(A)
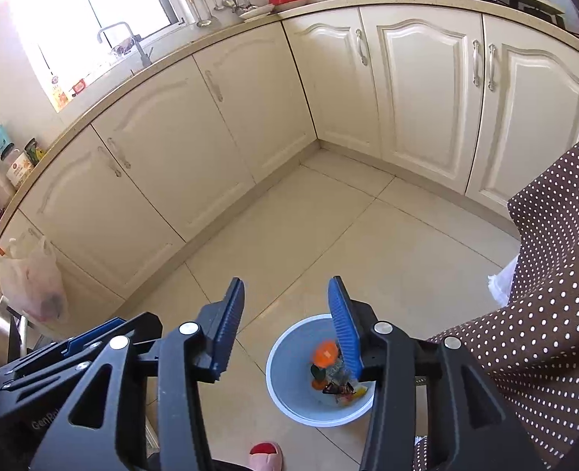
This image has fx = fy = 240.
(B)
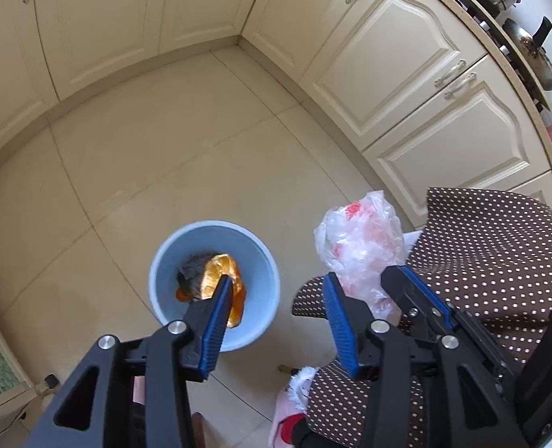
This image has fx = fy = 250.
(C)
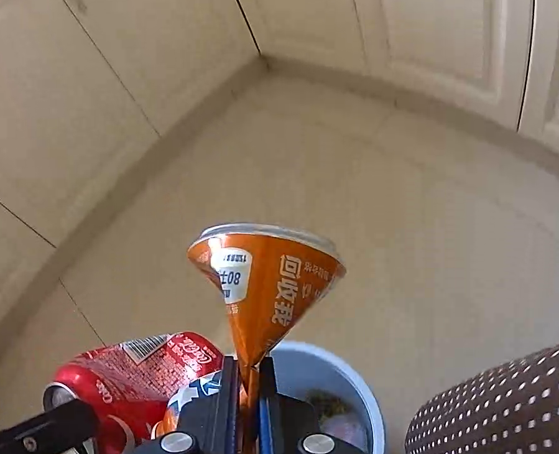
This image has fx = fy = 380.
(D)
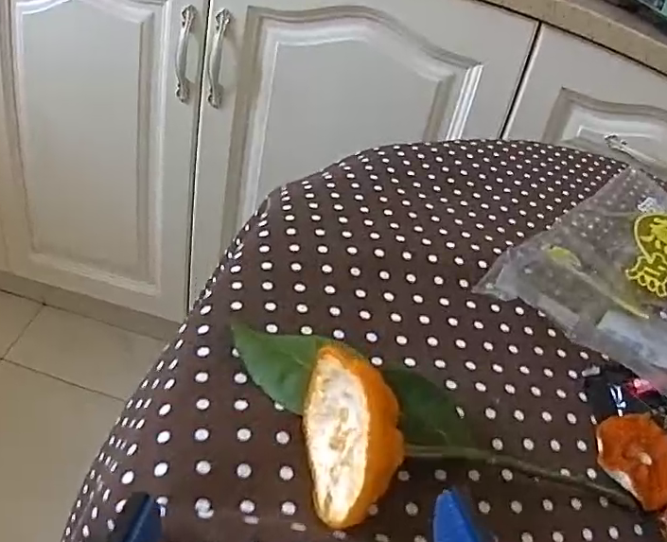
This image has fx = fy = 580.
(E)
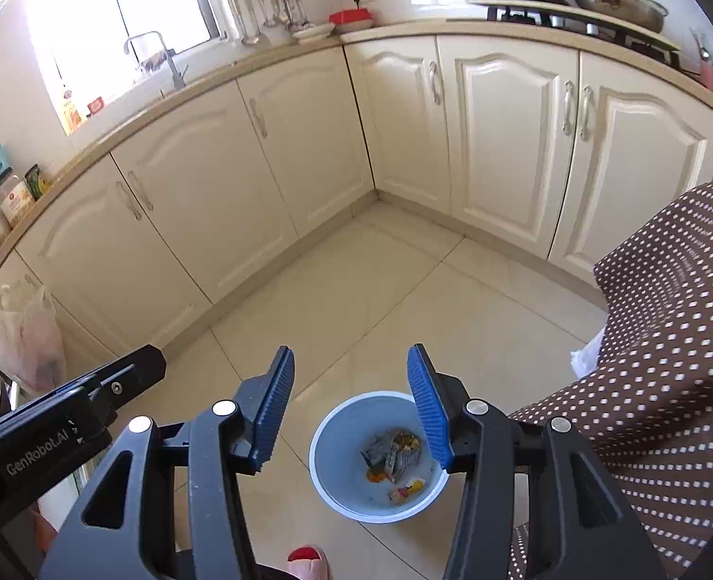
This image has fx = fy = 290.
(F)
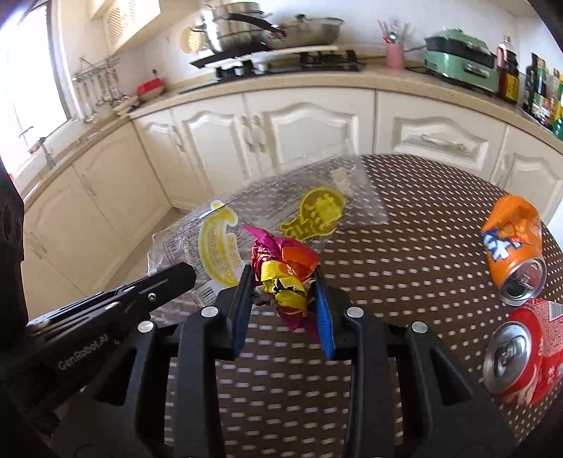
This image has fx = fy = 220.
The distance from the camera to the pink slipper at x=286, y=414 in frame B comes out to 540 mm.
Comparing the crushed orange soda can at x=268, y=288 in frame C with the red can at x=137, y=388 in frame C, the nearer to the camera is the crushed orange soda can.
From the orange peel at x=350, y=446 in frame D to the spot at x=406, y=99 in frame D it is 643 mm.
